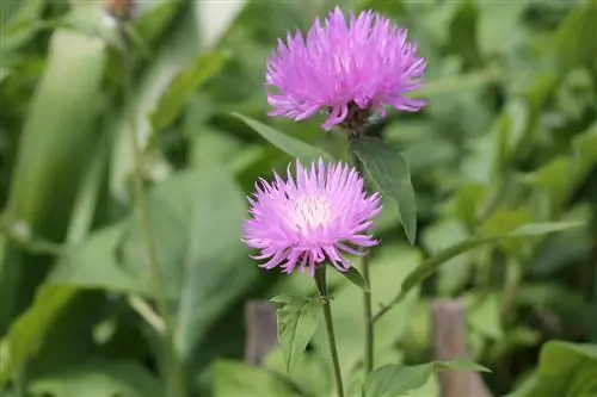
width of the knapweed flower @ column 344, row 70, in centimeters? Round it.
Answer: 5cm
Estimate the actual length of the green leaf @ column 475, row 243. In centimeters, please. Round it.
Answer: 8cm
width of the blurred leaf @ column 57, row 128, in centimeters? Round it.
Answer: 4cm
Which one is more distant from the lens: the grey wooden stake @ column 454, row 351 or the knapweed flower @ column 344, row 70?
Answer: The grey wooden stake
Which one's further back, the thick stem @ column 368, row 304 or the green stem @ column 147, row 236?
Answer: The green stem
